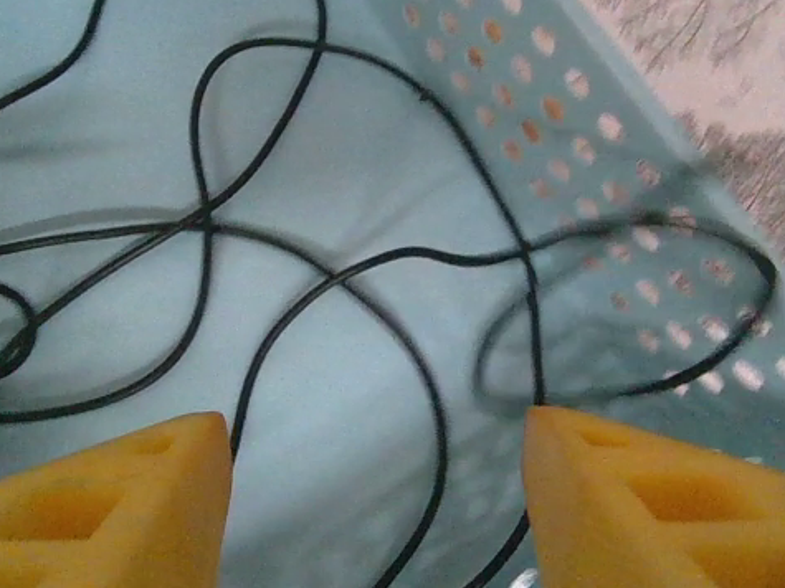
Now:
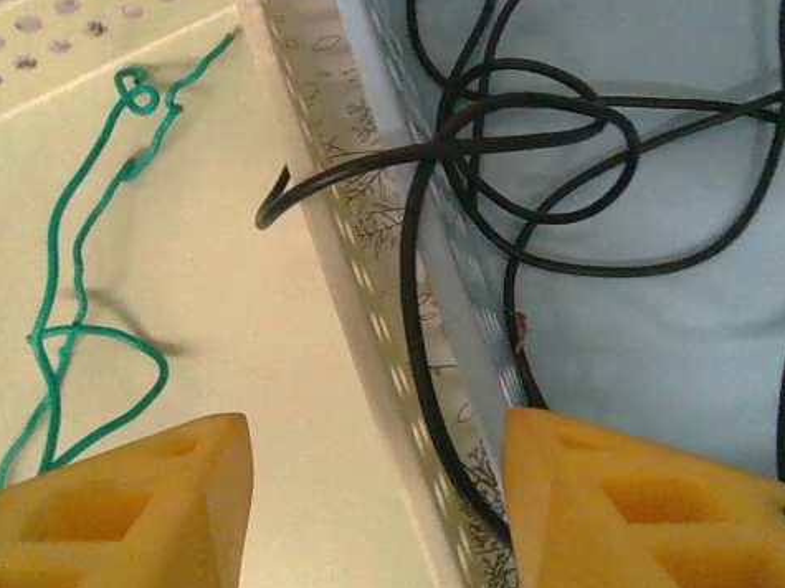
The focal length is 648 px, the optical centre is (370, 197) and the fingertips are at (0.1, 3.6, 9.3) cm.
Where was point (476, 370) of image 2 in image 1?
out of view
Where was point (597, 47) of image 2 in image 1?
[46, 183]
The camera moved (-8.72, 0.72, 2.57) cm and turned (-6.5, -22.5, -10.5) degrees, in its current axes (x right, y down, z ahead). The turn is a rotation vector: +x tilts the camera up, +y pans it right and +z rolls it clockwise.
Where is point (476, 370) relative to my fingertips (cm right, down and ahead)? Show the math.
In image 1: out of view, so can't triangulate
Depth ≈ 11.9 cm
Right of the camera = (x - centre x) × depth / focal length = (476 - 370) × 11.9 / 648 = 1.9 cm
Down from the camera = (y - centre y) × depth / focal length = (370 - 197) × 11.9 / 648 = 3.2 cm
Offset = (right, down, depth) - fingertips = (1.9, 3.2, 11.9) - (0.1, 3.6, 9.3) = (1.8, -0.4, 2.6) cm
Between the fingers? no
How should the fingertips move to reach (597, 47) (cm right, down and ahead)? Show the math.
In image 1: (46, 183)
Lens distortion: small
Corrected for the turn = (46, 183) rotated by (6.5, 22.5, 10.5) degrees = (334, 82)
Parallax in x = 334 - 597 = -263 px
Pixels from centre = 334 - 370 = -36 px
Depth = (focal length × move right - pixels from centre × move ahead) / parallax = (648 × (-8.72) - (-36) × 2.57) / (-263) = (-5650.56 - (-92.52)) / (-263) = -5558.04 / (-263) = 21.1 cm
Right of the camera = (x - centre x) × depth / focal length = (597 - 370) × 21.1 / 648 = 7.4 cm
Down from the camera = (y - centre y) × depth / focal length = (47 - 197) × 21.1 / 648 = -4.9 cm
Offset = (right, down, depth) - fingertips = (7.4, -4.9, 21.1) - (0.1, 3.6, 9.3) = (7.3, -8.5, 11.8) cm
Between the fingers? no
